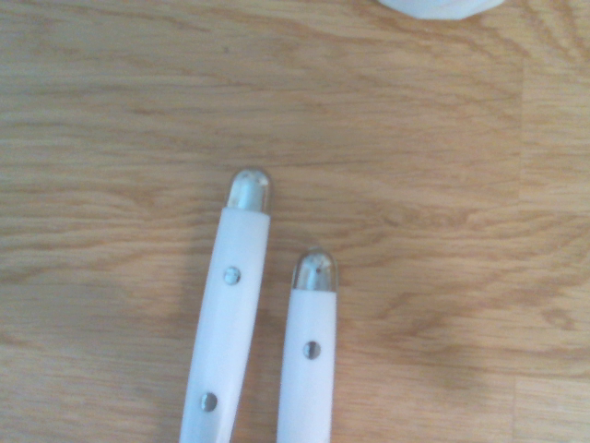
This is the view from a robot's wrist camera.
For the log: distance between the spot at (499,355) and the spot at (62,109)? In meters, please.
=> My estimate is 0.16 m.
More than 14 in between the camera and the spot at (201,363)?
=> No.
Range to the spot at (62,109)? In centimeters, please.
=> The camera is 18 cm from the spot at (62,109).
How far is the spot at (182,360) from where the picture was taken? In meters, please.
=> About 0.17 m from the camera.
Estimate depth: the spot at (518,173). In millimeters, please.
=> Roughly 181 mm from the viewpoint.
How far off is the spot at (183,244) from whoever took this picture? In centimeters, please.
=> The depth is 18 cm.
